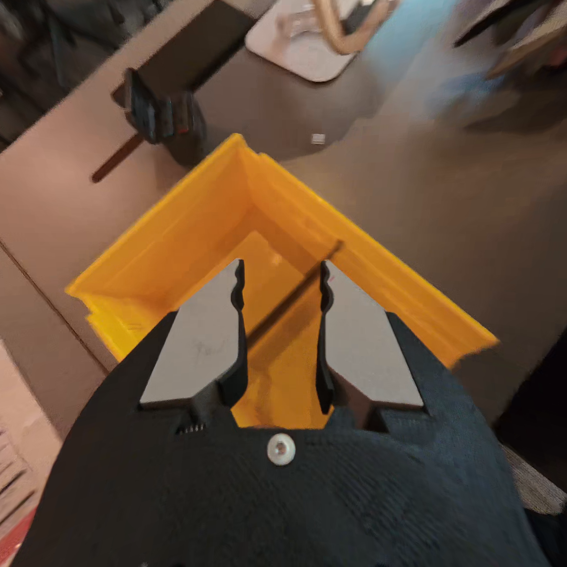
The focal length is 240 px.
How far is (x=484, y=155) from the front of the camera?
12.11 inches

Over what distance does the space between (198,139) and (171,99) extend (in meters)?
0.062

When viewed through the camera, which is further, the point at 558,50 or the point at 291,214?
the point at 558,50

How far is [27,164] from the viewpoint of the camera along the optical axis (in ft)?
1.232

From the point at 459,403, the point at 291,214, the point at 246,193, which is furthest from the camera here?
the point at 246,193

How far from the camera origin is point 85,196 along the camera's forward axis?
35.2 cm

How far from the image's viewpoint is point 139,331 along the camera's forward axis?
0.777 ft

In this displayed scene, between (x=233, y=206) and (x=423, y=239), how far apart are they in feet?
0.778

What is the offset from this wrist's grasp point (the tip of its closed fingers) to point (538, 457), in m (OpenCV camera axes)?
(0.320, 0.233, 0.146)

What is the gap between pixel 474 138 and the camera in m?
0.313

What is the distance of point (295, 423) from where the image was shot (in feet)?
0.863

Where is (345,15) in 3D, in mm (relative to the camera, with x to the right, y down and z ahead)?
(63, -271, 241)

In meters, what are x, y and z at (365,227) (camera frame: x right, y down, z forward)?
(0.105, -0.071, 0.304)

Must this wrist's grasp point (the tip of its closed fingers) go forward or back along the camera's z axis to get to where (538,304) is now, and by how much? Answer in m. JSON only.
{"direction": "forward", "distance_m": 0.114}

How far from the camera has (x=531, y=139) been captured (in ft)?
1.002

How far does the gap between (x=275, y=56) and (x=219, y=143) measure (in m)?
0.168

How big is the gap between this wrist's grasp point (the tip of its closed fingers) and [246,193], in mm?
174

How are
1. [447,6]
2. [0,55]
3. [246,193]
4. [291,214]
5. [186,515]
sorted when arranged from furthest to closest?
1. [0,55]
2. [447,6]
3. [246,193]
4. [291,214]
5. [186,515]

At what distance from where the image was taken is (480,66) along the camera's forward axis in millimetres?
334

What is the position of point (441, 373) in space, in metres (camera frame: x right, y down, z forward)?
(0.046, 0.026, 0.069)

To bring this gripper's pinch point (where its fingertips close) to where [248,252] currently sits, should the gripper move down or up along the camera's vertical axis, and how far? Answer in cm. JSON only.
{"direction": "up", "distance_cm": 2.6}

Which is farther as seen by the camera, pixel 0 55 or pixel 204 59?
pixel 0 55

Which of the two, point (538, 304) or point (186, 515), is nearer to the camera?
point (186, 515)

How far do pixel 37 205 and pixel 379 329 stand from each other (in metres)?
0.503

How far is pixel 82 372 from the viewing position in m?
0.296

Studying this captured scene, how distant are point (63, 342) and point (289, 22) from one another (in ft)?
1.820

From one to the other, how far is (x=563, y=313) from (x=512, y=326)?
0.183 feet
